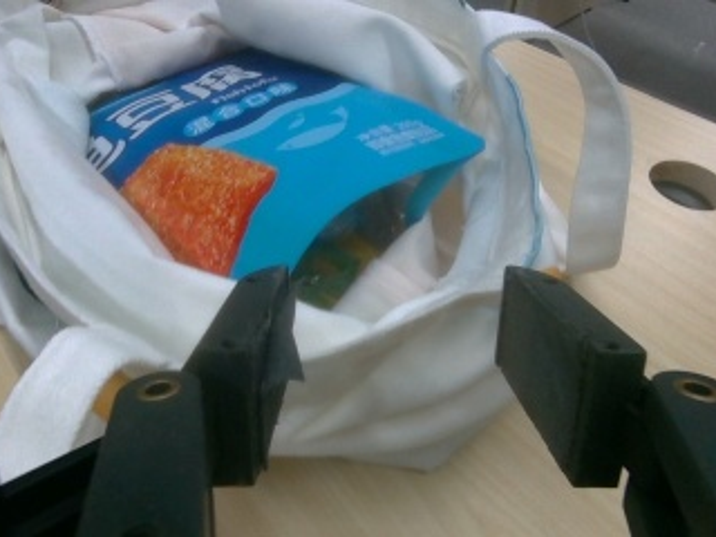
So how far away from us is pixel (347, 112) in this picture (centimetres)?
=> 20.7 centimetres
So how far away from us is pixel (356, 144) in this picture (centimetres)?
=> 18.8 centimetres
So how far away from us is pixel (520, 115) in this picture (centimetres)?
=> 18.7 centimetres
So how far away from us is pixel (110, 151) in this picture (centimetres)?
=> 22.5 centimetres
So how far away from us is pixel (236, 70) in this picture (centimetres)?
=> 26.4 centimetres
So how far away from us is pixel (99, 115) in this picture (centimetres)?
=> 24.6 centimetres
